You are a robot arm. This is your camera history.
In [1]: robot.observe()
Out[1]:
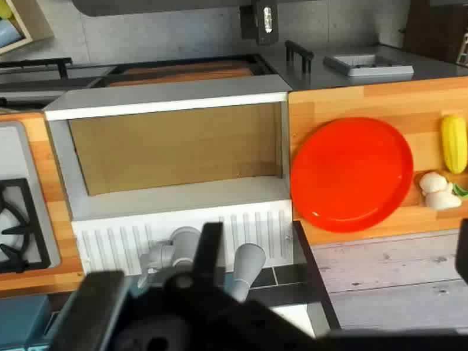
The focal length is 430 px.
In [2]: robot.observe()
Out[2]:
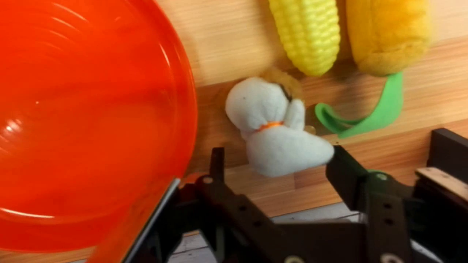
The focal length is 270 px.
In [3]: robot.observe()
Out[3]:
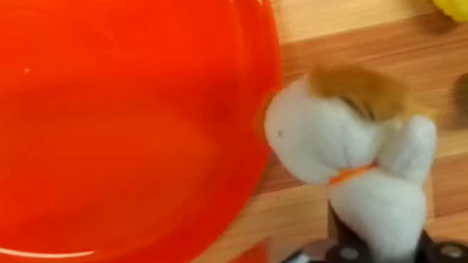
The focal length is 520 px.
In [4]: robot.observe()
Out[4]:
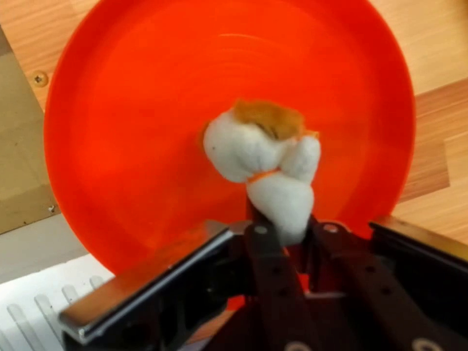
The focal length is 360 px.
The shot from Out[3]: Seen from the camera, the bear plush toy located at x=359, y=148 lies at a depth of 14cm.
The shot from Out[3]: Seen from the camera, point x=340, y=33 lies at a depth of 20cm.
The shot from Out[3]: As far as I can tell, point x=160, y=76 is 21cm from the camera.
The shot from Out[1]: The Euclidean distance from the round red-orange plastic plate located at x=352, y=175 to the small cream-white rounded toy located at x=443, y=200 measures 15cm.
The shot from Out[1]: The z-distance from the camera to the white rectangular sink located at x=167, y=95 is 68cm.
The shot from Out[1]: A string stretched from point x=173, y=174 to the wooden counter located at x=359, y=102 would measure 32cm.
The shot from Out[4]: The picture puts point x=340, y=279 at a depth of 10cm.
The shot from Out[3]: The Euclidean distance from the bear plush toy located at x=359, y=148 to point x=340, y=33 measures 8cm.
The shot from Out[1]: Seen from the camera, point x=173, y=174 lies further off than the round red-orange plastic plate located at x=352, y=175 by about 10cm.
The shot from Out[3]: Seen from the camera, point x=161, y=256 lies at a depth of 22cm.
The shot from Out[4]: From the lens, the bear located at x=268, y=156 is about 15cm away.
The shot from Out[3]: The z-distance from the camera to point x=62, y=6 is 20cm.
